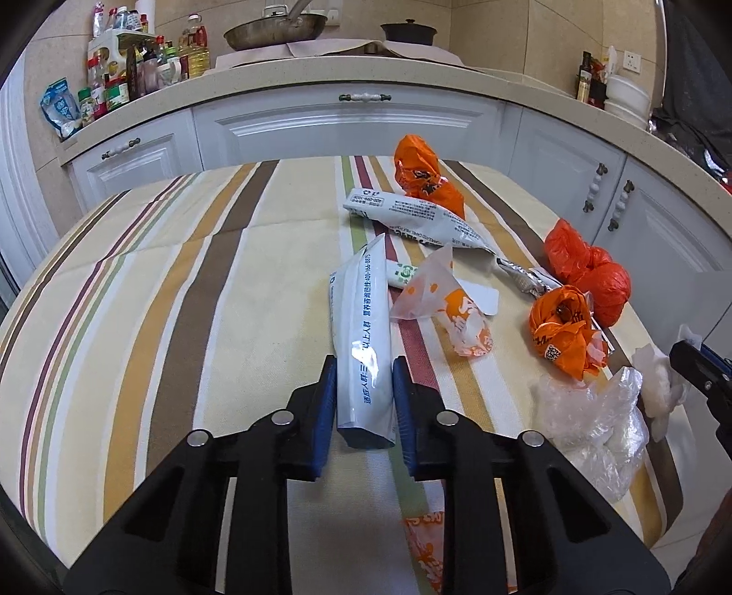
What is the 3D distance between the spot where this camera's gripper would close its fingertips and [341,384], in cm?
2.5

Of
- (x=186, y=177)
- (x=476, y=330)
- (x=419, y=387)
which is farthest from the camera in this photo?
(x=186, y=177)

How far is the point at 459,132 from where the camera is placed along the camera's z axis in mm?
642

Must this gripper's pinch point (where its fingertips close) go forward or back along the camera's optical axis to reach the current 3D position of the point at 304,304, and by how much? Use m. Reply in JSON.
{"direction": "forward", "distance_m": 0.044}

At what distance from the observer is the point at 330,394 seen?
0.095 m

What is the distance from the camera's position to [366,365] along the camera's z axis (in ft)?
0.369

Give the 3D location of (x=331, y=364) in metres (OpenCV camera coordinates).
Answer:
(-0.015, 0.028, 0.113)

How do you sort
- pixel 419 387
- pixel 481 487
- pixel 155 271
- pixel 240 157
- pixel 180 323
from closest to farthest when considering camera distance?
pixel 481 487, pixel 419 387, pixel 180 323, pixel 155 271, pixel 240 157

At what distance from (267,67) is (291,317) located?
563mm

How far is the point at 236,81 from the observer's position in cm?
41.1

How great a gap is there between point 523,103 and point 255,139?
26.46 inches

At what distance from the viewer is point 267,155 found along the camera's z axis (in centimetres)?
56.7

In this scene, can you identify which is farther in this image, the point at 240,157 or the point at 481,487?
the point at 240,157

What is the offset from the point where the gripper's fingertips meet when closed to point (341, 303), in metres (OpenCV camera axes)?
(-0.012, -0.031, 0.008)

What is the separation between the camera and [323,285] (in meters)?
0.187

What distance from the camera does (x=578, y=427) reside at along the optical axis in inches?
4.41

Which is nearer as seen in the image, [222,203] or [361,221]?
[361,221]

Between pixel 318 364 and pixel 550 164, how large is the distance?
0.711m

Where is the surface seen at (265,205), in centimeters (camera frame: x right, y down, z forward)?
(-10.8, -9.5, 27.2)

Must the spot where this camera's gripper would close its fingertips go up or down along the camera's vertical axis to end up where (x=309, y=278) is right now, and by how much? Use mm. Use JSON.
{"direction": "up", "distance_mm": 47}

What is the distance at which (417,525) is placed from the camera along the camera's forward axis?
0.087 meters

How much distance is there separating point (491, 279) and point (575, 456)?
0.138 m

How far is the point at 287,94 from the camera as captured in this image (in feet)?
1.571

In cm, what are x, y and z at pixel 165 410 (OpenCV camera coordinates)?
(-11.0, 6.3, 11.5)

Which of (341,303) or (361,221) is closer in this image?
(341,303)

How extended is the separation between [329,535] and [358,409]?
5.9cm

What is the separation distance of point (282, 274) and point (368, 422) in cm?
12.9
